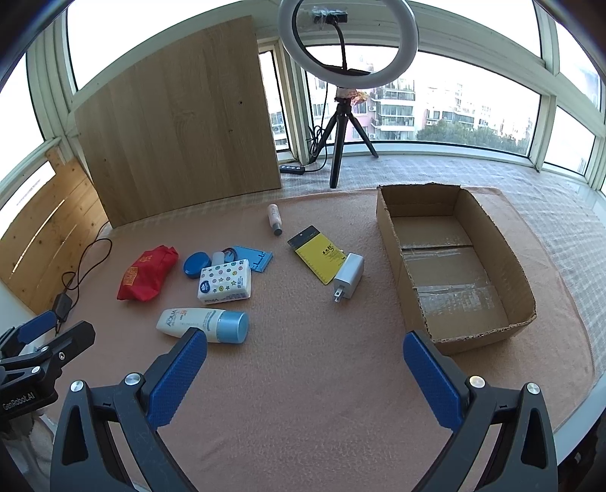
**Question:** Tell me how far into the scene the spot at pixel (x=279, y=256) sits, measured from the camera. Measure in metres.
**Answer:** 0.364

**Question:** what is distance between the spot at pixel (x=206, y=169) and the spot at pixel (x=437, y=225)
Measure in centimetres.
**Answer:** 48.6

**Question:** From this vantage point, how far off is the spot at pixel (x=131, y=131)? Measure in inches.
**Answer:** 15.0

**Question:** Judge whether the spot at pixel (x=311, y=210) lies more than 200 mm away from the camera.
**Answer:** yep

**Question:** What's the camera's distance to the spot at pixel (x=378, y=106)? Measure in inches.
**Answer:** 20.0

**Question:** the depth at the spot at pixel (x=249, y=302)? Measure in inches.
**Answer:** 12.4

